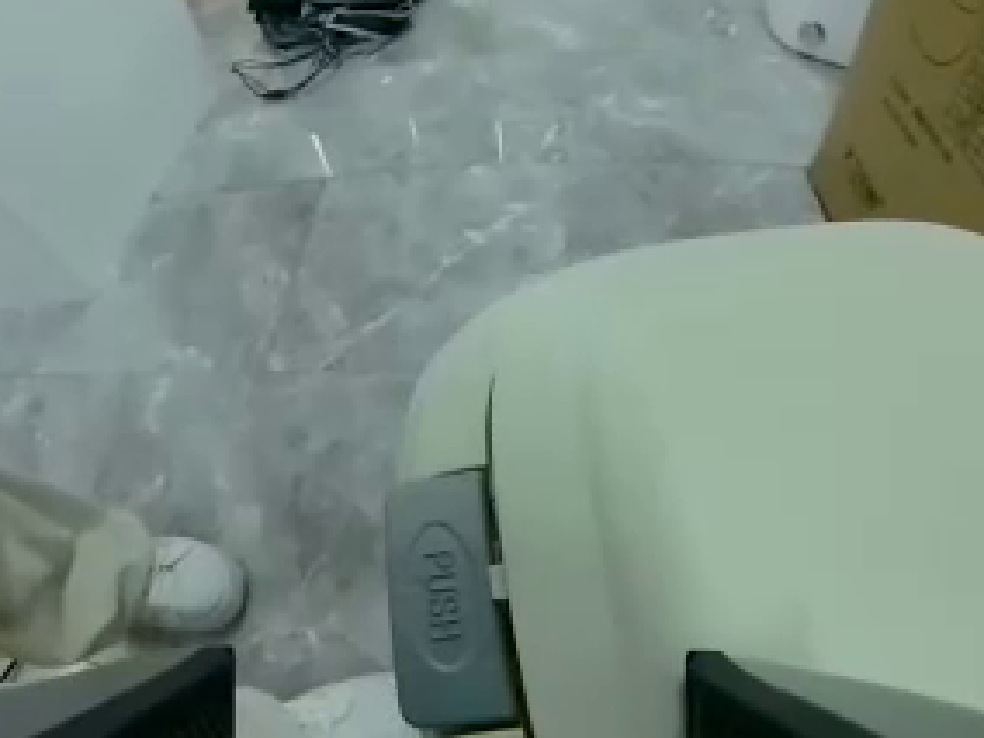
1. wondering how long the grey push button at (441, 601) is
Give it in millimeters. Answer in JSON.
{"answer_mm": 63}
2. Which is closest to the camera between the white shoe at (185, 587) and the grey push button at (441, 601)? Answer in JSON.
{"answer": "grey push button"}
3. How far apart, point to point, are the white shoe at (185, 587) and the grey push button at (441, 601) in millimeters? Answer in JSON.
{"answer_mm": 473}
